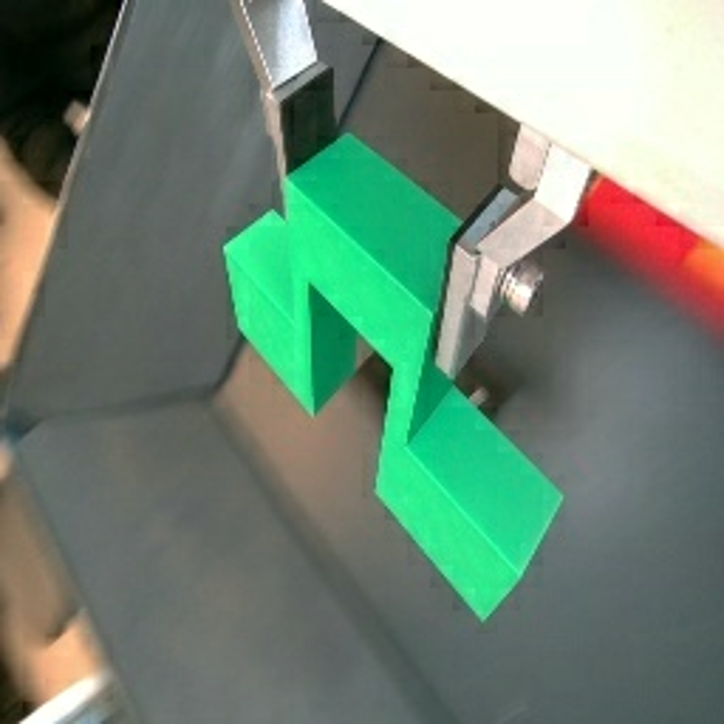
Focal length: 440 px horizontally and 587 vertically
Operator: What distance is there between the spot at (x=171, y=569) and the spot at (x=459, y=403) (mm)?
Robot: around 392mm
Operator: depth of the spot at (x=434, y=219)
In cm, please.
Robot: around 14.1cm
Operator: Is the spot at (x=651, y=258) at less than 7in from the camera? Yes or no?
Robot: no
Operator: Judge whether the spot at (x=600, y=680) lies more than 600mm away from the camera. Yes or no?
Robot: no
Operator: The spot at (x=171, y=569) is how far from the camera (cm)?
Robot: around 45.4cm
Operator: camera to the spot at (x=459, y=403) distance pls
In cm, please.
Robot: around 17.6cm
